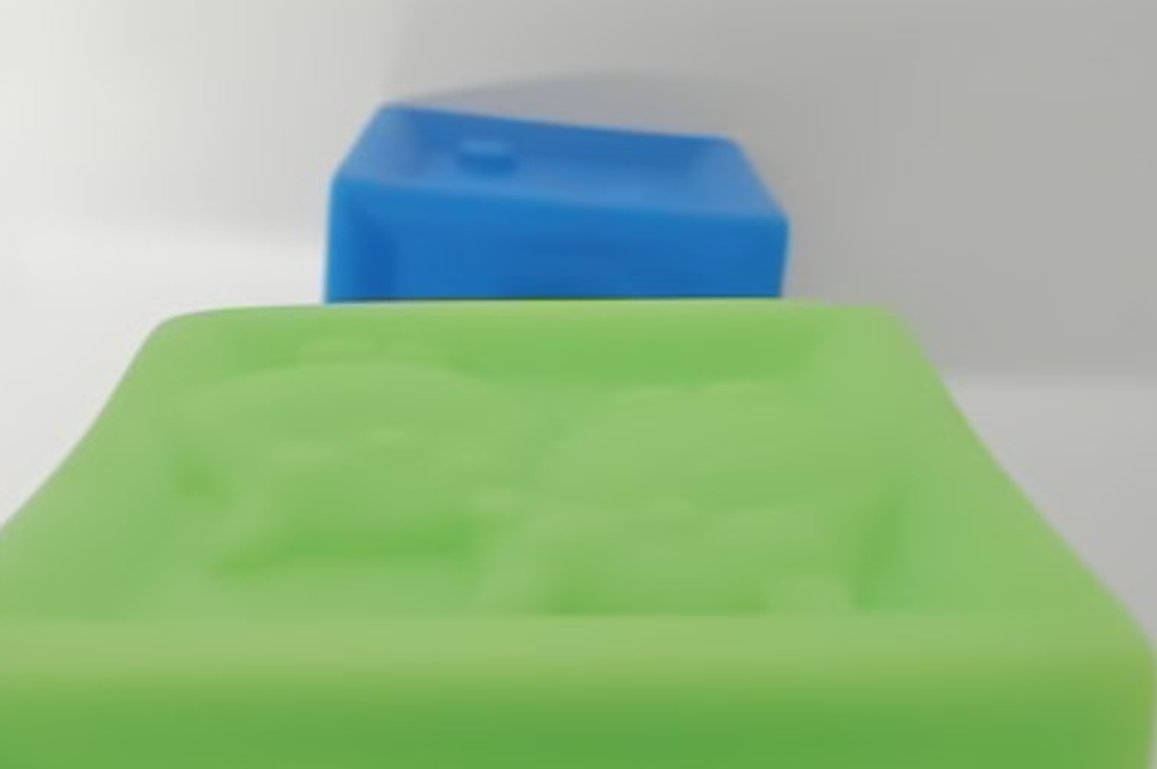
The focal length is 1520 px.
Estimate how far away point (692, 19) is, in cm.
22.1
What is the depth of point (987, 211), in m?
0.23
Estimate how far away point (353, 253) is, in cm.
17.9
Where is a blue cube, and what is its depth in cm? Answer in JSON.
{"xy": [452, 208], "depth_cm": 17.7}
